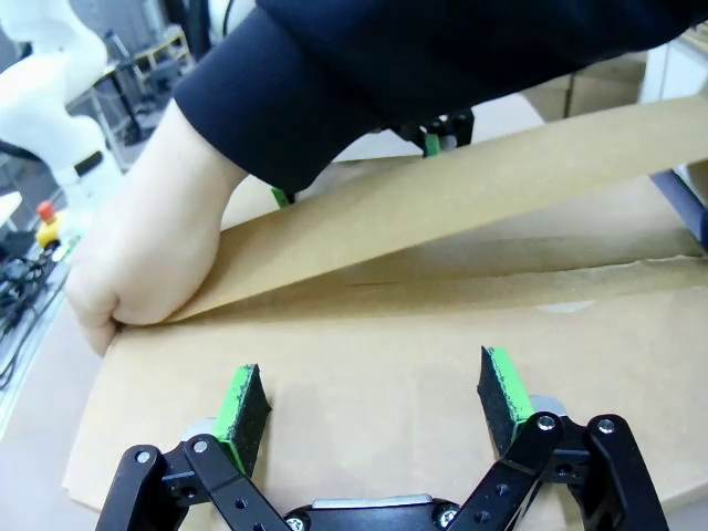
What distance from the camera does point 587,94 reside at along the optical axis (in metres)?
2.201

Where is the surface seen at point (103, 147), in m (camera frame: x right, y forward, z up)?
(-0.412, 0.553, 0.206)

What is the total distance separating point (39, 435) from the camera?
0.262m

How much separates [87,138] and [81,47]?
0.180 m

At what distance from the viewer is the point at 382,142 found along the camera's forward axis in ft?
1.723

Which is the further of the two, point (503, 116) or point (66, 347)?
point (503, 116)

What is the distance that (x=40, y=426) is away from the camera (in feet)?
0.884

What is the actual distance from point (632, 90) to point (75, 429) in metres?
3.202

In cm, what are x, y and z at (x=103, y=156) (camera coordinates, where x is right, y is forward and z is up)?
(-40.9, 55.3, 19.0)

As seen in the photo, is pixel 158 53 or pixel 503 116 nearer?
pixel 503 116

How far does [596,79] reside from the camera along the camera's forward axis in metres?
2.125

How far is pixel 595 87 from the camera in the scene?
7.102ft

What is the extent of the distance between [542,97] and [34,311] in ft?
8.964

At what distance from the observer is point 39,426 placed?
269 millimetres

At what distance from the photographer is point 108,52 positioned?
9.675 ft

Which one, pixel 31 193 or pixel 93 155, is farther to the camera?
pixel 31 193

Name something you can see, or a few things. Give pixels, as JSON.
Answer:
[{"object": "strip", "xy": [444, 209]}]

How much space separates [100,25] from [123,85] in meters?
0.838
